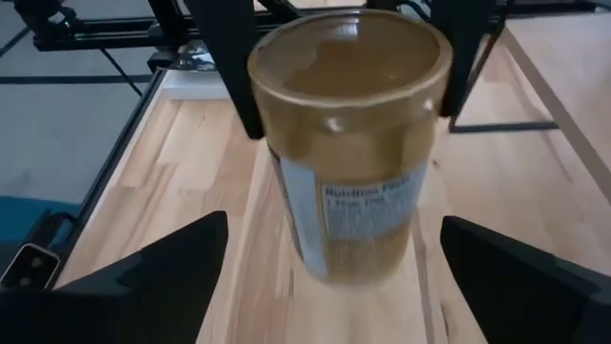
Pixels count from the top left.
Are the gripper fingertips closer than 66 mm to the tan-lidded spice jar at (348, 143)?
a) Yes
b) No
a
